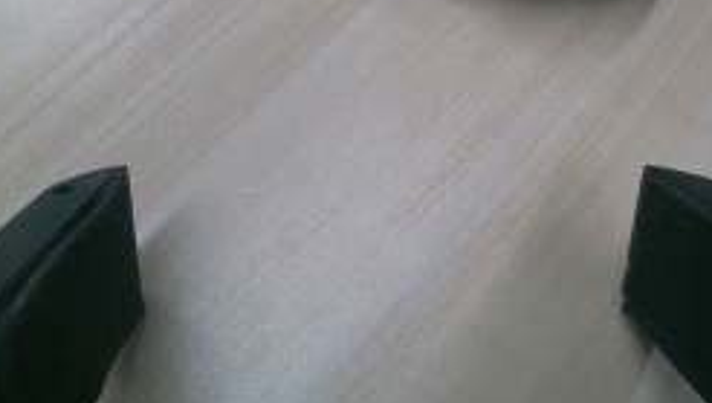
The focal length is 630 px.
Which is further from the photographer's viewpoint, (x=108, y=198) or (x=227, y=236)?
(x=227, y=236)

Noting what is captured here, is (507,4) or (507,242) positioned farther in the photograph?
(507,4)

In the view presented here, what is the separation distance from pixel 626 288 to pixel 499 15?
2.39 inches

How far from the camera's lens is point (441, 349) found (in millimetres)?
101

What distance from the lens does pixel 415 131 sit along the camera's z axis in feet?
0.387

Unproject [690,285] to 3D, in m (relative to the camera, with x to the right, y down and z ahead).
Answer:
(0.041, 0.010, 0.080)

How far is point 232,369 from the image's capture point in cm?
9.7

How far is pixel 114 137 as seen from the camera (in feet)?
0.372

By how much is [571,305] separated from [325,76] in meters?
0.060

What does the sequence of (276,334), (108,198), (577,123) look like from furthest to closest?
(577,123) > (276,334) > (108,198)

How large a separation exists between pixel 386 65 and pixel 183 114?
0.134 ft

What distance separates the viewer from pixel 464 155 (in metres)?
0.116

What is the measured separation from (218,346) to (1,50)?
76mm

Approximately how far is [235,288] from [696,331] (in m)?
0.065

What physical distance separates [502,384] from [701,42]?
0.084 m

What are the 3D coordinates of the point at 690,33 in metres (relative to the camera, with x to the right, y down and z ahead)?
(0.069, -0.035, 0.132)

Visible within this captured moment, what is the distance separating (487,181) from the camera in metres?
0.114

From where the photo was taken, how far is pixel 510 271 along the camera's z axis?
10.7cm

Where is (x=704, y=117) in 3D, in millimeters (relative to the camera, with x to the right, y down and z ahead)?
(66, -16, 122)

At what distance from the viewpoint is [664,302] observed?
0.280ft

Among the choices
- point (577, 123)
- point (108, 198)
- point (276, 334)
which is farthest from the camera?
point (577, 123)

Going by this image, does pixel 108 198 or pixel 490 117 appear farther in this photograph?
pixel 490 117

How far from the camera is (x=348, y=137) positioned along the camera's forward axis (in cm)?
11.6
